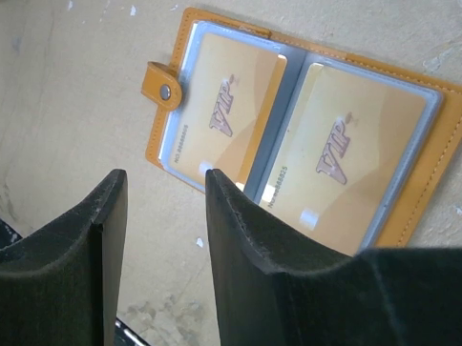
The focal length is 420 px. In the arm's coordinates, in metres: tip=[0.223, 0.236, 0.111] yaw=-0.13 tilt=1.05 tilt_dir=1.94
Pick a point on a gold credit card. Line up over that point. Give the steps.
Gold credit card: pixel (357, 113)
Spot straight below the gripper: (275, 159)
Error right in the image ≈ 0.041 m
Error up in the image ≈ 0.024 m
Image right, in the arm's axes = (cos(yaw), sin(yaw)) = (cos(-0.13), sin(-0.13)) = (0.992, -0.130)
Image up, in the arm's axes = (-sin(yaw), cos(yaw)) = (0.130, 0.992)
Move = error right × image right + error up × image up = 0.041 × (0.992, -0.130) + 0.024 × (0.130, 0.992) = (0.044, 0.018) m
Goal = tip + move = (0.223, 0.236) + (0.044, 0.018) = (0.267, 0.254) m
Length of the move = √(0.044² + 0.018²) = 0.048 m
Already lined up (within 0.02 m)? 0.048 ≥ 0.02, so no
